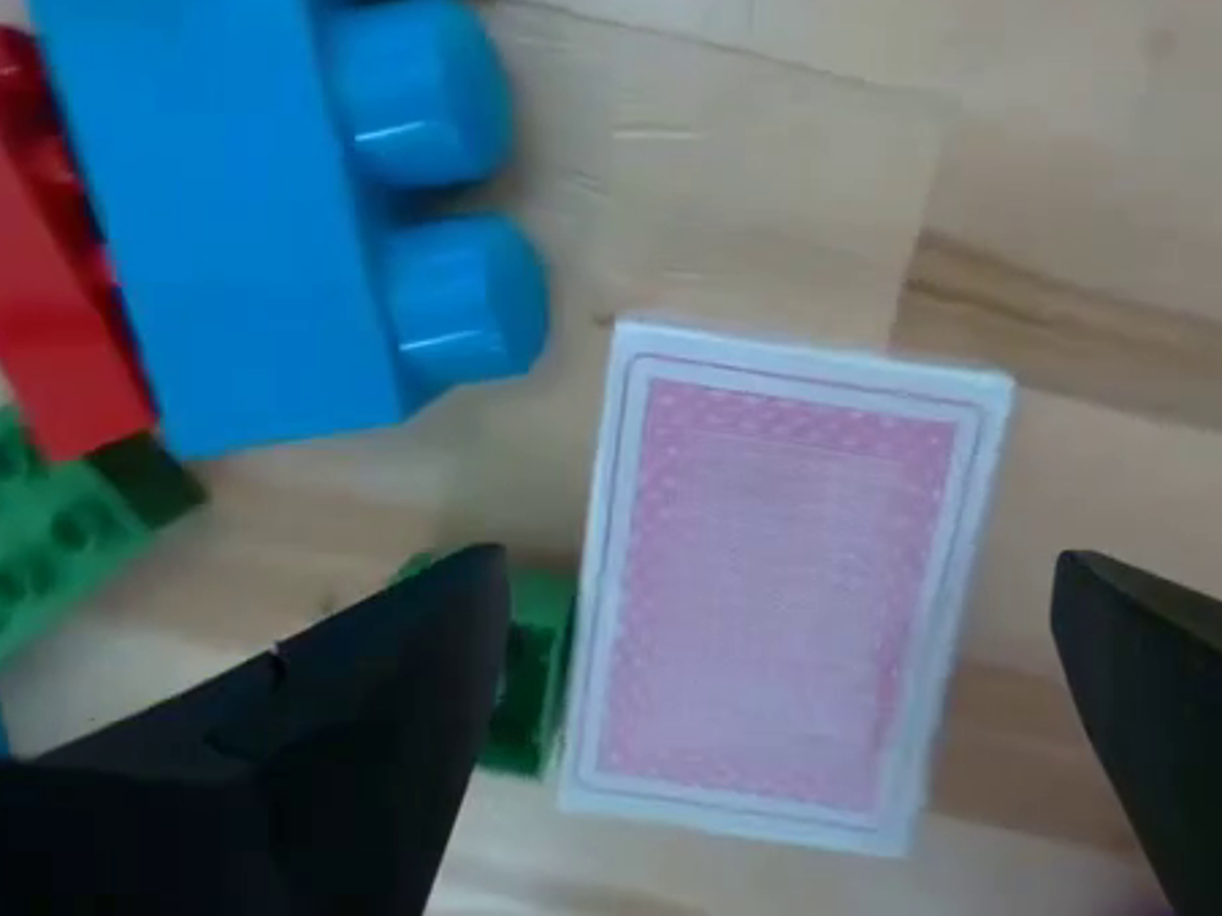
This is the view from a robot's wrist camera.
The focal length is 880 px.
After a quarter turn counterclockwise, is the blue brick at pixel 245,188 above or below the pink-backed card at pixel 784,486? below
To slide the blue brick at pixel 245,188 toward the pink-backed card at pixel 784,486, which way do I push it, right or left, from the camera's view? right
